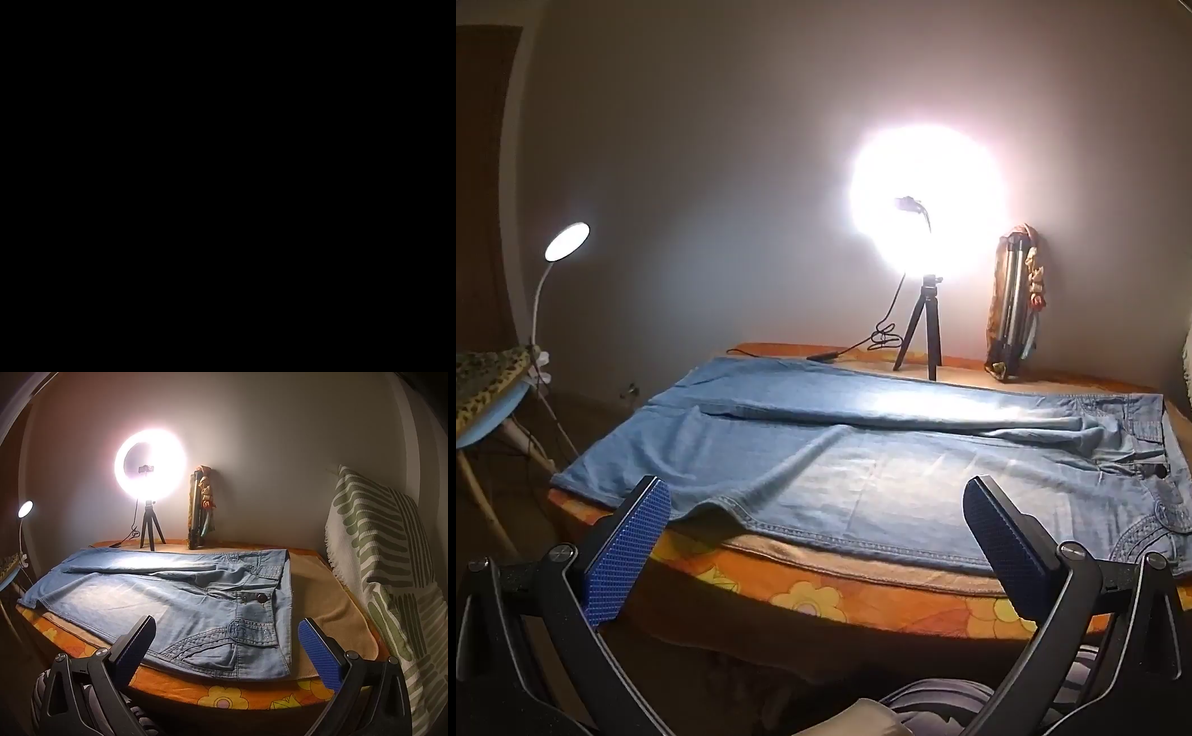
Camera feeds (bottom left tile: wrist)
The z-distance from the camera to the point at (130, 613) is 0.320 m.
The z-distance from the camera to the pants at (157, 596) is 0.373 m.
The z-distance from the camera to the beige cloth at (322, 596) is 0.423 m.
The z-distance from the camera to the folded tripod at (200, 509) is 0.631 m.
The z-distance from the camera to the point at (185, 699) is 0.185 m.
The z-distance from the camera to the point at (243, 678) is 0.214 m.
